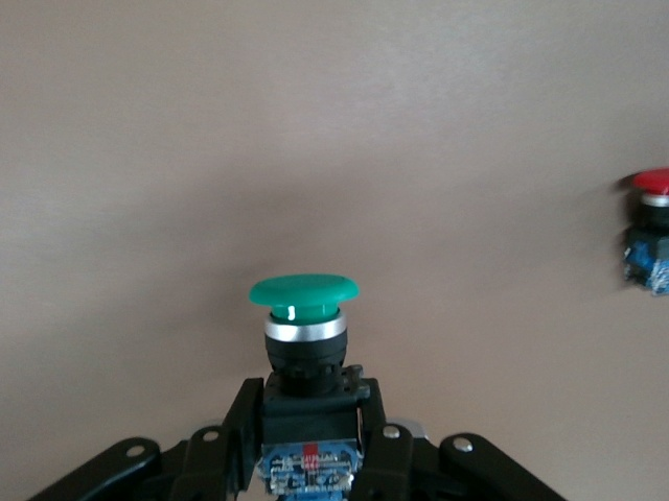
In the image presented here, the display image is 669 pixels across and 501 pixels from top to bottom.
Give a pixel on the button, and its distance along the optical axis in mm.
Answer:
[303, 296], 138 mm

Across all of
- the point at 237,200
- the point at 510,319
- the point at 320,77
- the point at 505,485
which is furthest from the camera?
the point at 510,319

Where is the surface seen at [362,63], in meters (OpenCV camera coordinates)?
(0.016, -0.118, 0.250)

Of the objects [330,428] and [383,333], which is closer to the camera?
[330,428]

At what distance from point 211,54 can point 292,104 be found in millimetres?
57

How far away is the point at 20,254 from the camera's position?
0.283 meters

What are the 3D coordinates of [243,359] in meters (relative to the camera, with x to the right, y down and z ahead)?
(-0.071, 0.082, 0.307)

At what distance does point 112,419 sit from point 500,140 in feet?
1.176

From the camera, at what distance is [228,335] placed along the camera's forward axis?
301mm

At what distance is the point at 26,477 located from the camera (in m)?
0.335

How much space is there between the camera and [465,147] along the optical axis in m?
0.265

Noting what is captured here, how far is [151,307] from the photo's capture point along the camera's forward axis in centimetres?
29.5

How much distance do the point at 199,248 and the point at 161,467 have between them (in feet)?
0.626

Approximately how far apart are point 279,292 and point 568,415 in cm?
29.8

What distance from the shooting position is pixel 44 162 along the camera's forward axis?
266mm

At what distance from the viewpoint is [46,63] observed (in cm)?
24.9

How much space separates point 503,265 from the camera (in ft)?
0.941

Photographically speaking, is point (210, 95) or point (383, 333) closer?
point (210, 95)
